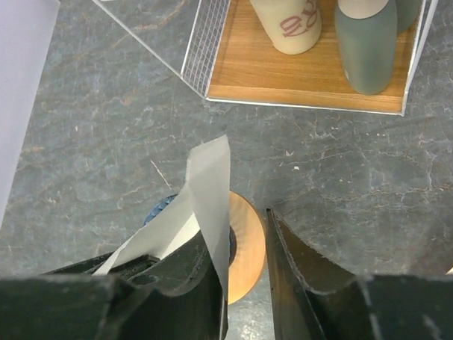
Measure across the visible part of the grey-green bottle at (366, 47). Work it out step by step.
Real size ≈ 5.7 cm
Edge pixels: (339, 47), (395, 47)
Size in pixels = 395 - 339 = 56 px
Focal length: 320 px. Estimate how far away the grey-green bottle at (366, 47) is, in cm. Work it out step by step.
Depth = focal length · real size / size in pixels = 320 · 5.7 / 56 = 32.6 cm
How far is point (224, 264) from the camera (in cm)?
11.7
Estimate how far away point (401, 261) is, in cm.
39.3
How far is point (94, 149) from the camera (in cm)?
60.6
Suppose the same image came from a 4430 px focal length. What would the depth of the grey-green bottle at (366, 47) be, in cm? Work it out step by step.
Depth = focal length · real size / size in pixels = 4430 · 5.7 / 56 = 450.9 cm
